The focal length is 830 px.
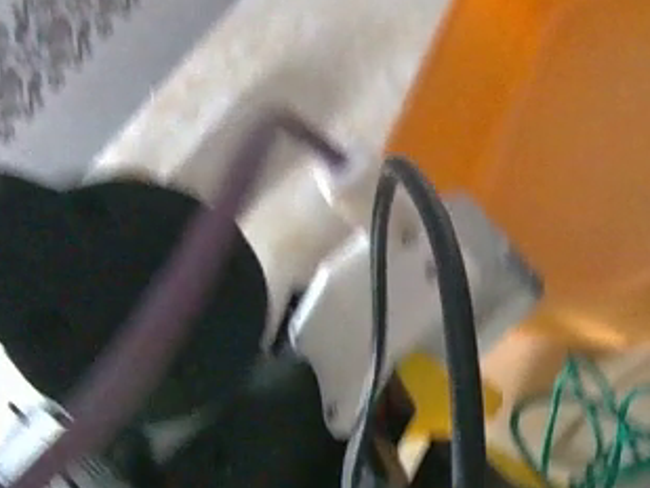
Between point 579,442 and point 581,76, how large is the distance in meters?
0.20

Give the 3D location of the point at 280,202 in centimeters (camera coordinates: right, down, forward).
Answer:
(-2.6, -2.6, 52.3)

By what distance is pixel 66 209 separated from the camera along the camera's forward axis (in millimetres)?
178

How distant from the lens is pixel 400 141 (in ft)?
1.27

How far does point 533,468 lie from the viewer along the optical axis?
1.075ft

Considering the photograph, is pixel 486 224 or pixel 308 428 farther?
pixel 486 224

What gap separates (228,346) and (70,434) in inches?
1.42

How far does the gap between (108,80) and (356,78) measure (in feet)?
0.95

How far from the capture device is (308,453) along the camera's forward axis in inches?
8.51

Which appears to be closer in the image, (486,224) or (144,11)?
(486,224)

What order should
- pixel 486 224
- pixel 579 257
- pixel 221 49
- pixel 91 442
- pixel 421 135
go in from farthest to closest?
pixel 221 49
pixel 421 135
pixel 579 257
pixel 486 224
pixel 91 442

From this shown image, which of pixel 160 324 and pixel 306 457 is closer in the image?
pixel 160 324

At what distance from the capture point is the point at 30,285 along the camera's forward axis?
6.60 inches

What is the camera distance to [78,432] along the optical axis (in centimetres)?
15.8

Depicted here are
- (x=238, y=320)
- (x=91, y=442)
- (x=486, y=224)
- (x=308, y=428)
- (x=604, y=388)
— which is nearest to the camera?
(x=91, y=442)

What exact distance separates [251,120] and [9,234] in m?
0.43

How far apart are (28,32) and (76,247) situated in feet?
1.94

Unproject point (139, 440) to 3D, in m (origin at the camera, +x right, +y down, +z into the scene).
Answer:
(-0.036, 0.039, 0.172)

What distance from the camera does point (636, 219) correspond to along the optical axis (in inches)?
14.00

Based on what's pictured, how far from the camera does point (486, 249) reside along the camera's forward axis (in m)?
0.23

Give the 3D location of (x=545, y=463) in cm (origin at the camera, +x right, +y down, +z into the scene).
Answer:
(8.8, 8.8, 32.4)

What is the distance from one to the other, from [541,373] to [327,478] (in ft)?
0.51

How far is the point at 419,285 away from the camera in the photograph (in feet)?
0.78
